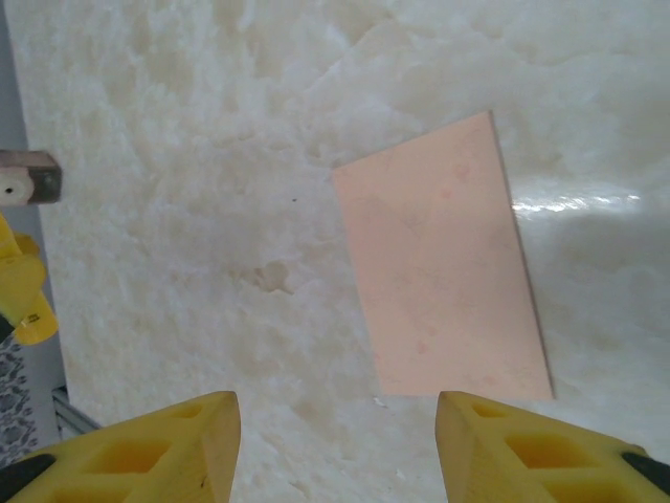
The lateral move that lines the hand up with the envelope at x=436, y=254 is 0.061 m right.
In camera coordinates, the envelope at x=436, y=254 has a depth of 0.249 m.
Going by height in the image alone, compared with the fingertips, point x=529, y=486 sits lower.
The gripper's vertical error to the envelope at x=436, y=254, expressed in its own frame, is 0.035 m down.
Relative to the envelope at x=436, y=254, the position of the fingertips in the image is lower.
